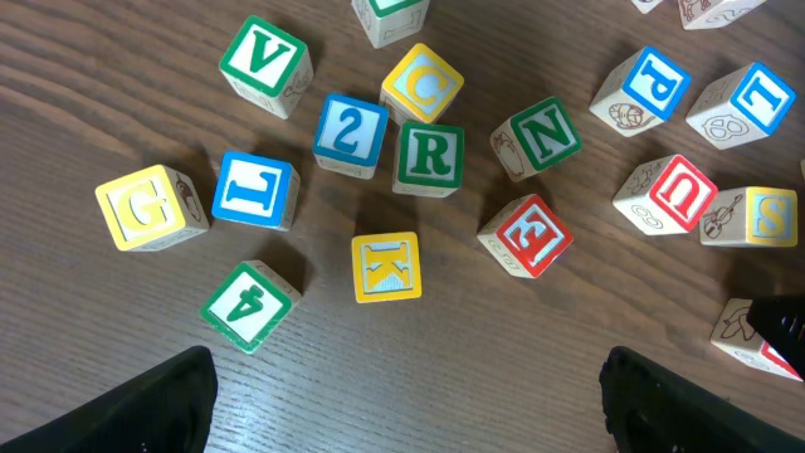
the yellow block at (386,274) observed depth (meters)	0.185
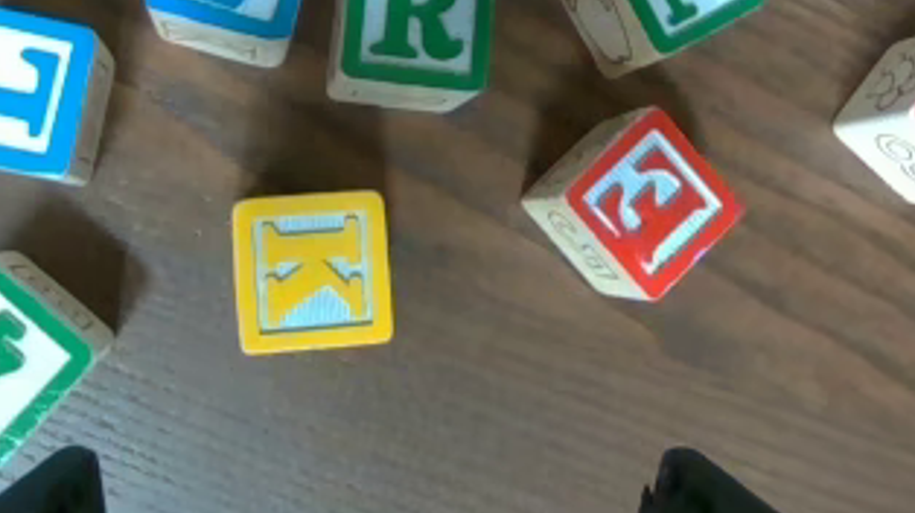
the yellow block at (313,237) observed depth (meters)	0.186
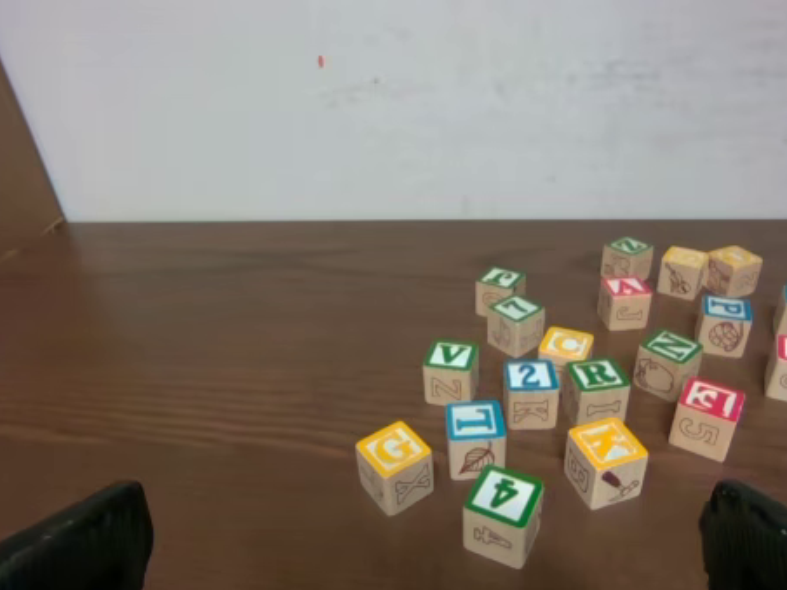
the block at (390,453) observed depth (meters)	0.288
